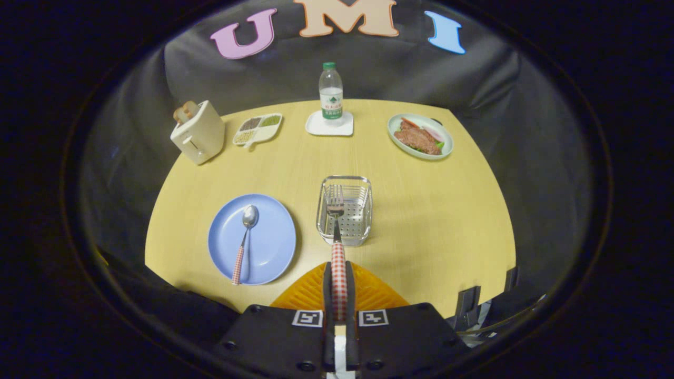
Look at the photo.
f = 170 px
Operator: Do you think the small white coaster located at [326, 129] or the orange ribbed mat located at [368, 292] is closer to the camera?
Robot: The orange ribbed mat.
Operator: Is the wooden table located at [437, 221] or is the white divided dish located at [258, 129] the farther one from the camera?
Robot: The white divided dish.
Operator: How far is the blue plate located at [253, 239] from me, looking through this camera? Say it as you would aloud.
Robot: Three hundred five millimetres.
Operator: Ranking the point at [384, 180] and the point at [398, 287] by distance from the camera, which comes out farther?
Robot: The point at [384, 180].
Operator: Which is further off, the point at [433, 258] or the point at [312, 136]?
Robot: The point at [312, 136].
